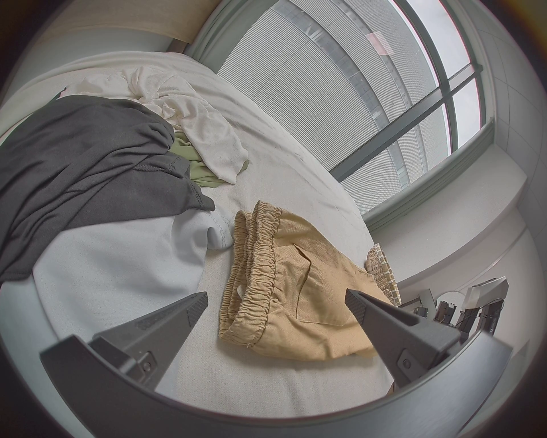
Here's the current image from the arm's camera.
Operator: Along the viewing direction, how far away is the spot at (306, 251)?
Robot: 20cm
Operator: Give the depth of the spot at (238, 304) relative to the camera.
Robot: 13cm
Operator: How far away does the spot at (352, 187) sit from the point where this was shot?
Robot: 144cm
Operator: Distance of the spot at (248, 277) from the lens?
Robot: 14cm
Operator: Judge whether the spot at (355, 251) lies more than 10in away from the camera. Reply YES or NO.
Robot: YES
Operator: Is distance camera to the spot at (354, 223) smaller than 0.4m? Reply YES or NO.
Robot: NO
